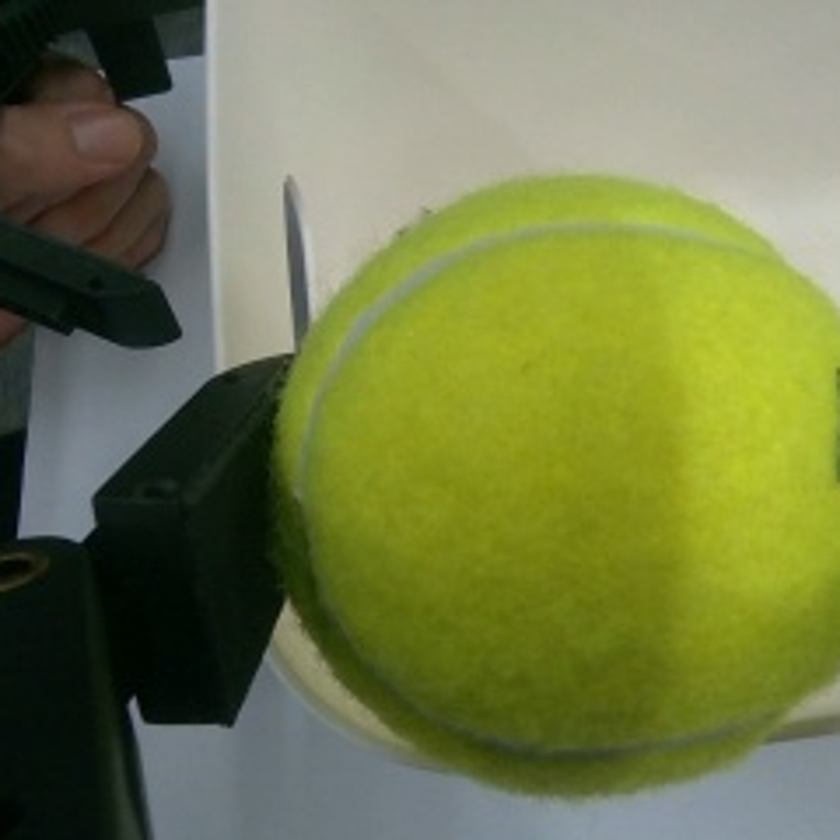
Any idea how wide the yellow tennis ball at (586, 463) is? 6.4 cm.
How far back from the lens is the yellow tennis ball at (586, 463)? 7.2 cm.
